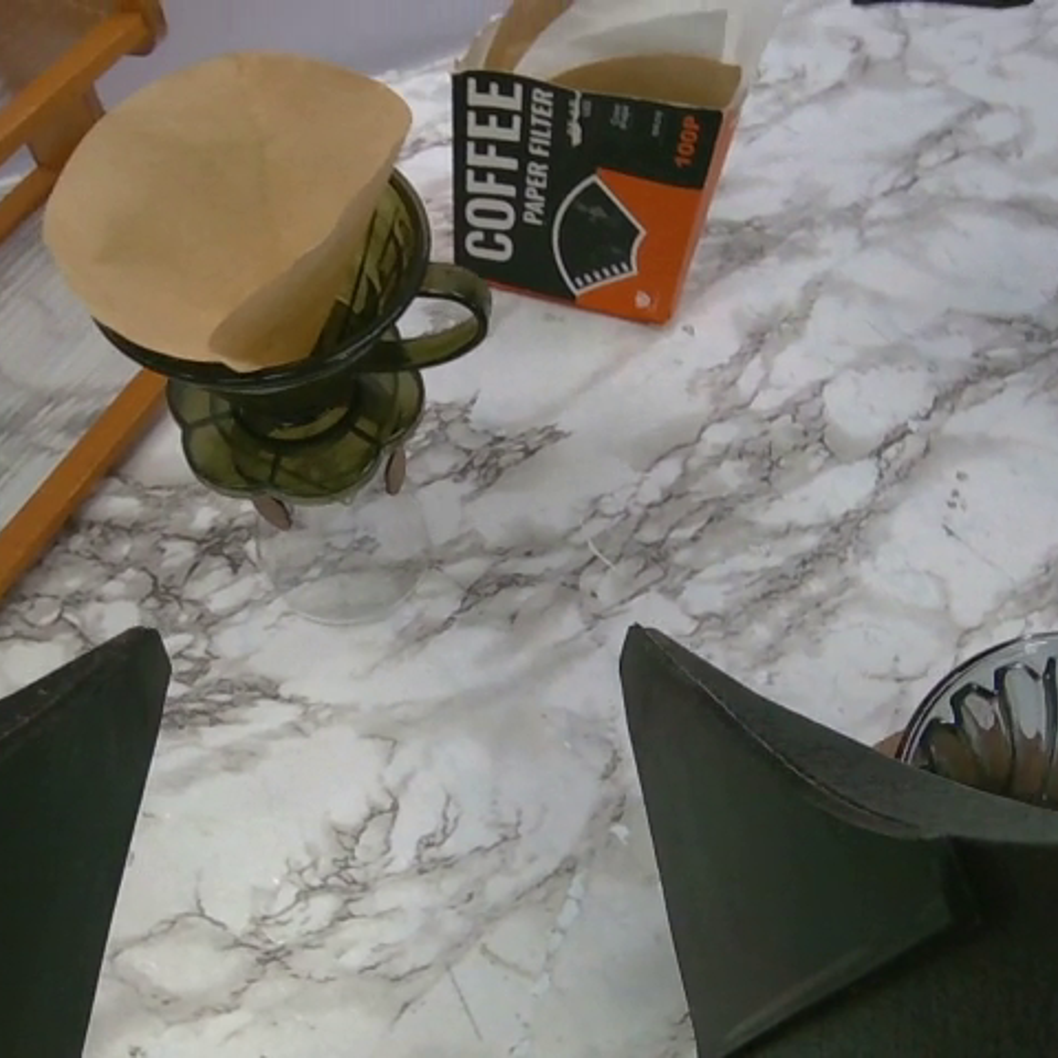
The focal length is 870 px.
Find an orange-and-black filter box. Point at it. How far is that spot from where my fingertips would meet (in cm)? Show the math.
Where the fingertips would meet: at (393, 649), depth ~ 14.9 cm
Orange-and-black filter box: at (585, 188), depth ~ 44.9 cm
Forward = object depth - fingertip depth = 44.9 - 14.9 = 30.0 cm
Right of the fingertips ~ 8.6 cm
Down from the fingertips ~ -20.2 cm
Distance = sqrt(forward**2 + right**2 + down**2) = sqrt(30.0**2 + 8.6**2 + (-20.2)**2) = 37.2 cm
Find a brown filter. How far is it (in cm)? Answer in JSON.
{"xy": [208, 219], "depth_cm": 24.8}
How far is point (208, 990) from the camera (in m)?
0.357
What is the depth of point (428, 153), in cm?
58.7
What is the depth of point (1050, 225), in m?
0.535
